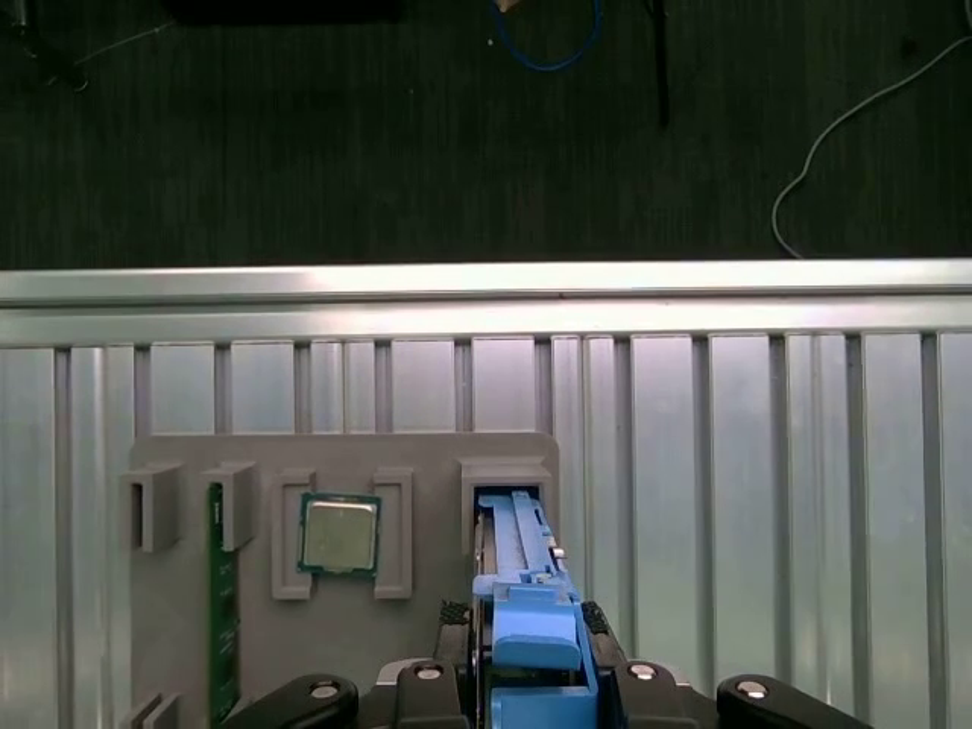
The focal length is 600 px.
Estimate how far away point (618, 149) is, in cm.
112.9
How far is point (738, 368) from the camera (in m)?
0.301
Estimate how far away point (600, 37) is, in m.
1.134
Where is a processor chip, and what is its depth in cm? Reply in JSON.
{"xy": [339, 524], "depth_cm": 27.4}
